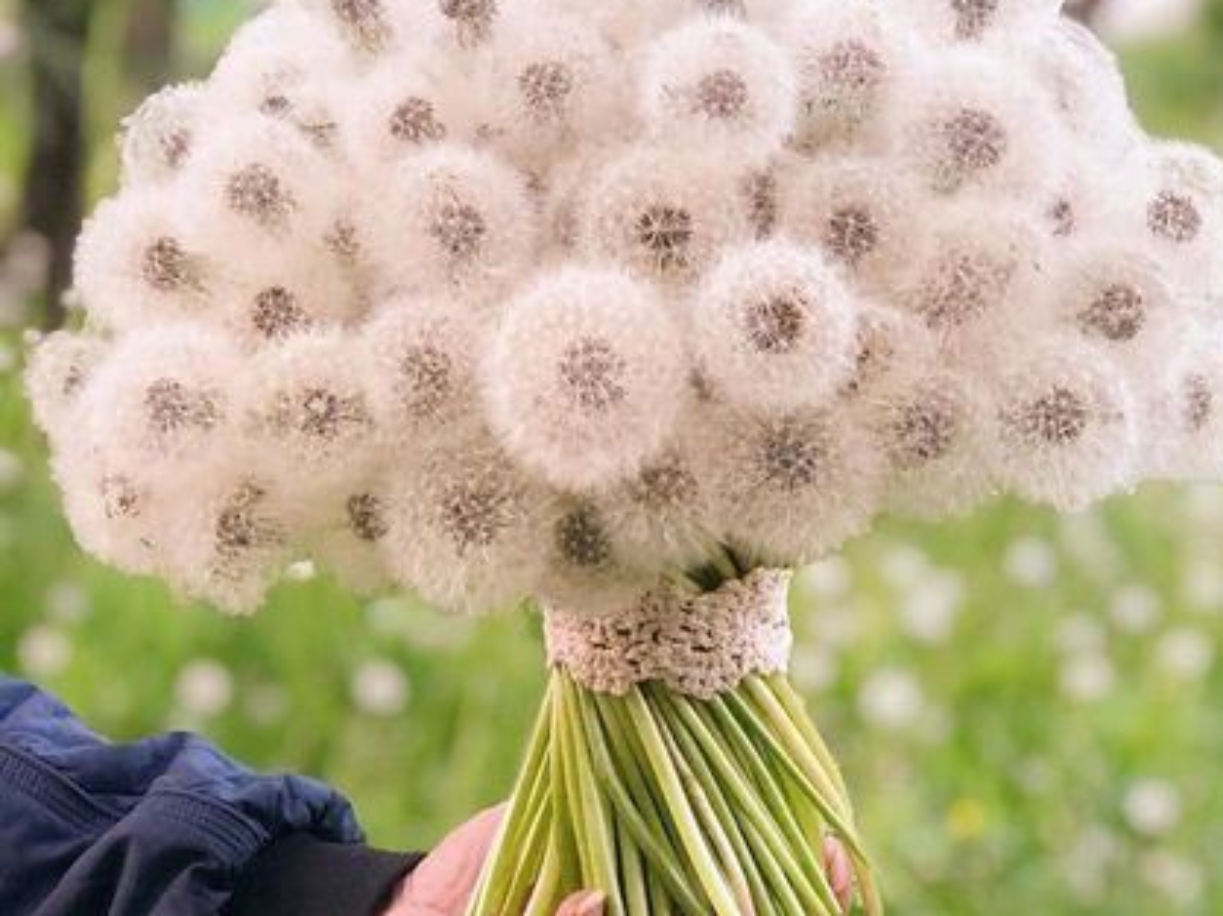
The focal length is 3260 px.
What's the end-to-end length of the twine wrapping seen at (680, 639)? 3.1 inches
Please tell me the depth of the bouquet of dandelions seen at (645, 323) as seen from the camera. 37.4 inches
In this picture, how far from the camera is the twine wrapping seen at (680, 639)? 41.2 inches
